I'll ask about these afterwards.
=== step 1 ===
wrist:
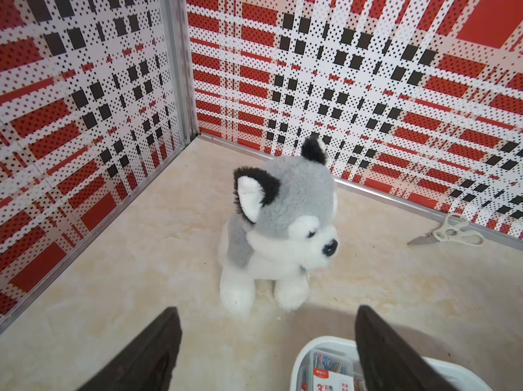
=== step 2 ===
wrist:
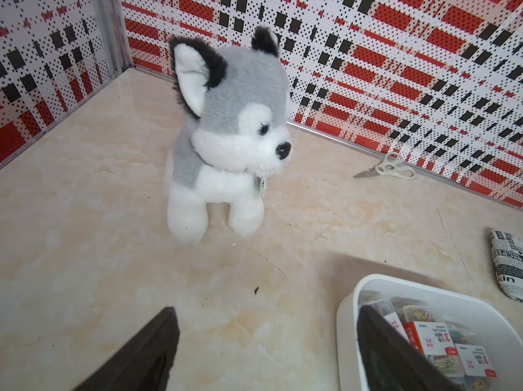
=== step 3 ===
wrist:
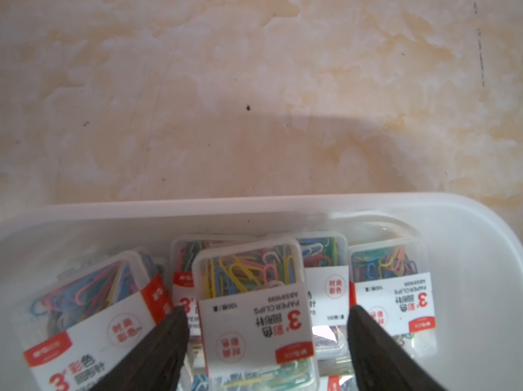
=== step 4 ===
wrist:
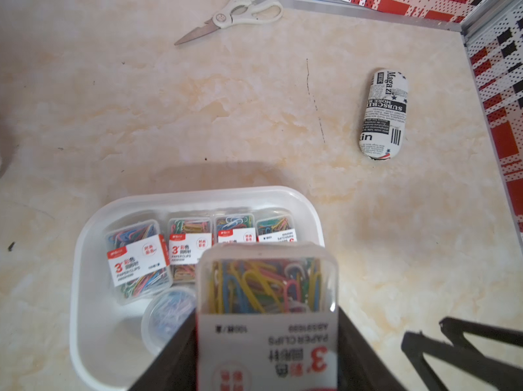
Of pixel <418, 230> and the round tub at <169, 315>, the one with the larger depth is pixel <418, 230>.
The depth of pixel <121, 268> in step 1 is 350 millimetres.
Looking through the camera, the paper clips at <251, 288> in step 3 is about 103 millimetres away.
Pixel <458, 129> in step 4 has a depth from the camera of 402 millimetres.
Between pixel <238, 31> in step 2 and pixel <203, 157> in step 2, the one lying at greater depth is pixel <238, 31> in step 2.
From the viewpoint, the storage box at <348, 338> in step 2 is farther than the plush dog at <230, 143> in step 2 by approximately 47 millimetres.
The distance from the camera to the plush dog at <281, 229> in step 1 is 207 millimetres.
